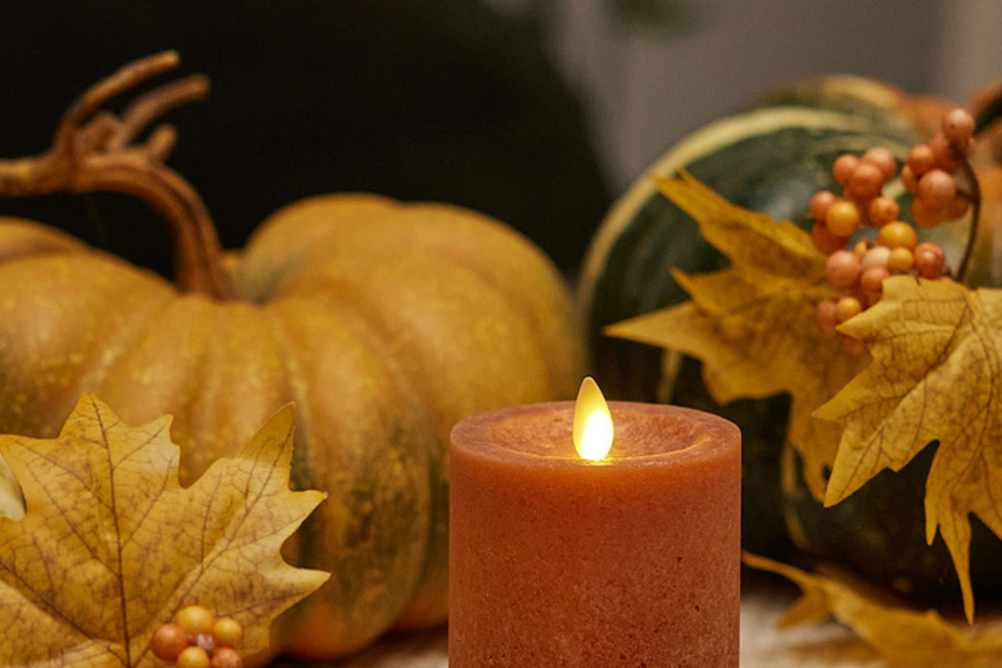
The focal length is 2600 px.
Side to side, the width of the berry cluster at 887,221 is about 4.1 cm.
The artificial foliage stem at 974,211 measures 0.3 cm across.
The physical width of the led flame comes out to 1.0 cm.
